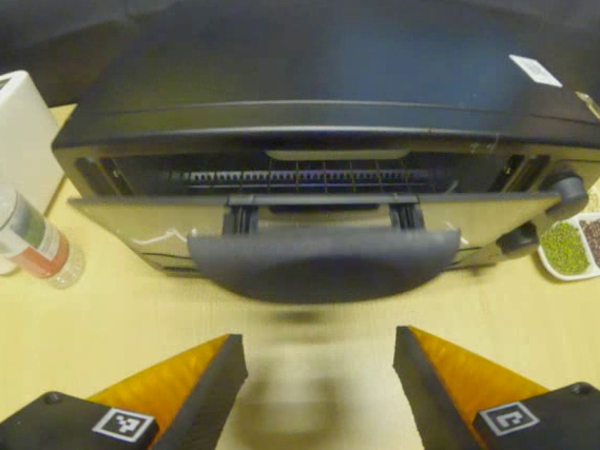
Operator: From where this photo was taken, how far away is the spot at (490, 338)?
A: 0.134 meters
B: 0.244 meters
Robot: B: 0.244 meters
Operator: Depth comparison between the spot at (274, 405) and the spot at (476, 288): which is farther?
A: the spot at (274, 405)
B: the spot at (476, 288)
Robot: B: the spot at (476, 288)
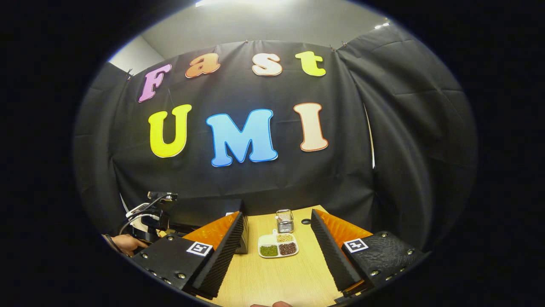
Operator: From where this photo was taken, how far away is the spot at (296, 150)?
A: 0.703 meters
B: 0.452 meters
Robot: A: 0.703 meters
